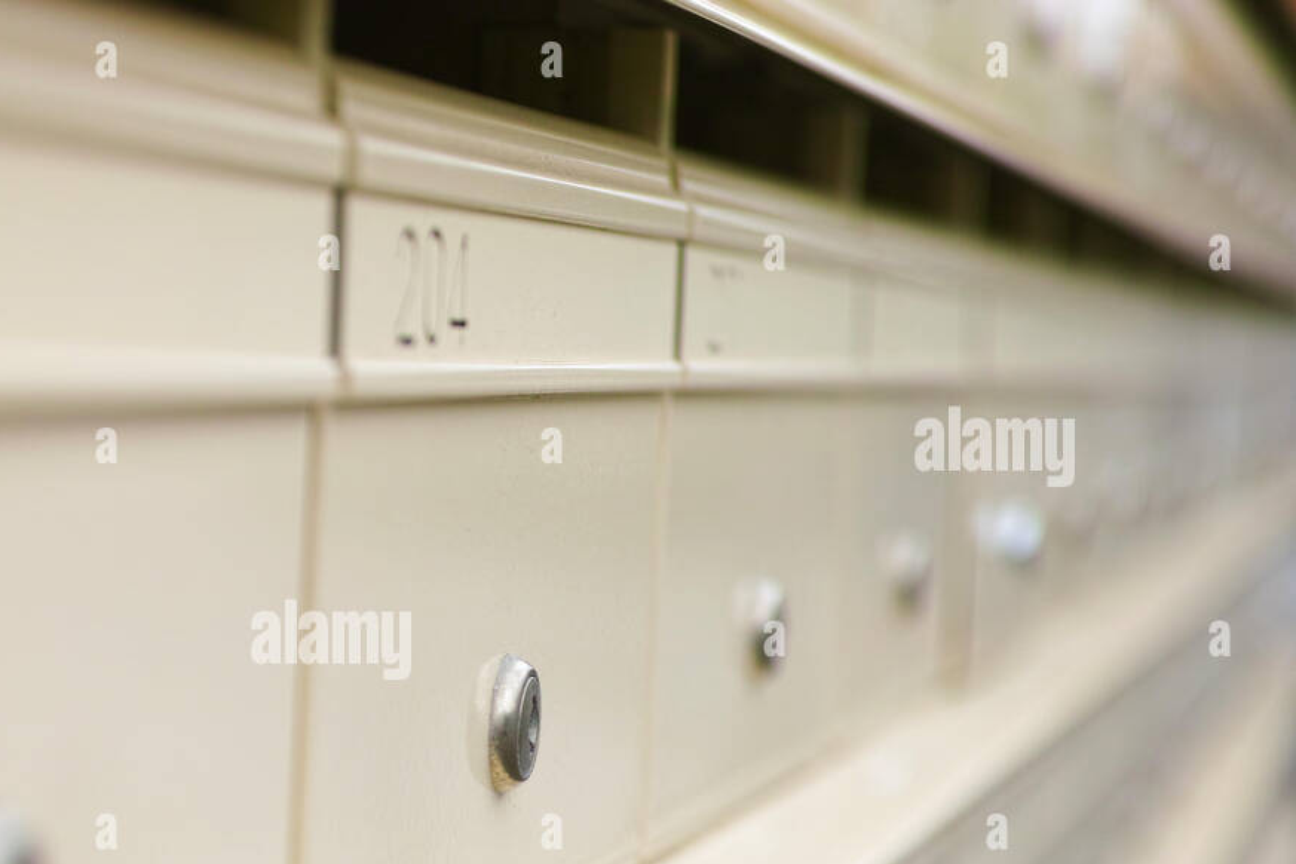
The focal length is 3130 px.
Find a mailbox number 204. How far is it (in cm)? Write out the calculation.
Pixel: (432, 287)
Endpoints: (426, 345), (435, 229)
Span in pixels = sqrt((435 - 426)^2 + (345 - 229)^2) = 116 px
True span ≈ 1.8 cm
Distance from the camera = focal length * true span / span in pixels = 3130 * 1.8 / 116 = 48.6 cm
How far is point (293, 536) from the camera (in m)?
0.449
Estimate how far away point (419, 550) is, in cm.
48.8
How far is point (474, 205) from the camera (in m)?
0.488
